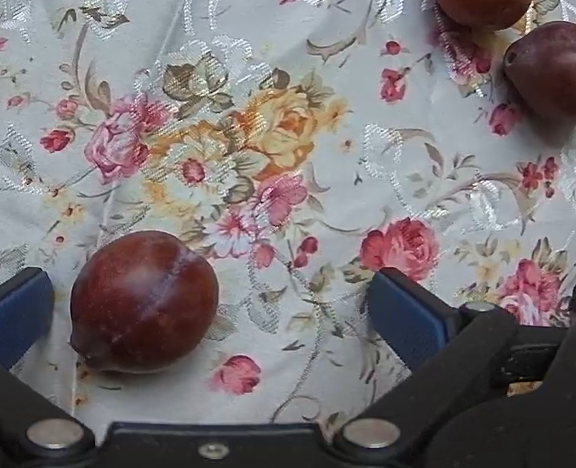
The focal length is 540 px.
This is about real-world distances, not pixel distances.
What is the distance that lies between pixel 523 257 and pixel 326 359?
7.5 centimetres

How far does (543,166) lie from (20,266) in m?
0.172

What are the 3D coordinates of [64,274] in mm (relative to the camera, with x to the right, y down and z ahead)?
(-63, 13, 144)

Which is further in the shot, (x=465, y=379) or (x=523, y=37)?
(x=523, y=37)

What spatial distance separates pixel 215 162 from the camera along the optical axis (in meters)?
0.151

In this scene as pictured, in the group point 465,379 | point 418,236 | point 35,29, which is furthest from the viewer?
point 418,236

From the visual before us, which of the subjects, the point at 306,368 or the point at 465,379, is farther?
the point at 306,368

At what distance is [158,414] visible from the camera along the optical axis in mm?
151

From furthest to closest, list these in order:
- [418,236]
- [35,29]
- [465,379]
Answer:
[418,236] → [35,29] → [465,379]

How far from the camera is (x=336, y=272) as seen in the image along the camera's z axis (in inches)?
6.27

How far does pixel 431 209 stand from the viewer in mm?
164

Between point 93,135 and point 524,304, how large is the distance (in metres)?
0.150

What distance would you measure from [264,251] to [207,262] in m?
0.022

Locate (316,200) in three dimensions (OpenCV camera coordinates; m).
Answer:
(0.008, -0.010, 0.157)

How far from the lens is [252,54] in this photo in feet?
0.498

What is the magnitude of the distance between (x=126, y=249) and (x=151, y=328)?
0.020m

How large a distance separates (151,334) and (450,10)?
0.416ft

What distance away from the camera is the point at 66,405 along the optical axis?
145 mm

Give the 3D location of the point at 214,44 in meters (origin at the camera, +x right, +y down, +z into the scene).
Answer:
(-0.021, -0.055, 0.150)

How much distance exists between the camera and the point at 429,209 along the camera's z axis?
164 millimetres

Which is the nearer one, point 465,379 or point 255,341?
point 465,379

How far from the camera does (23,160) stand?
14.1 cm

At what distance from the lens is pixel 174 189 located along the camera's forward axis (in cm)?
14.9
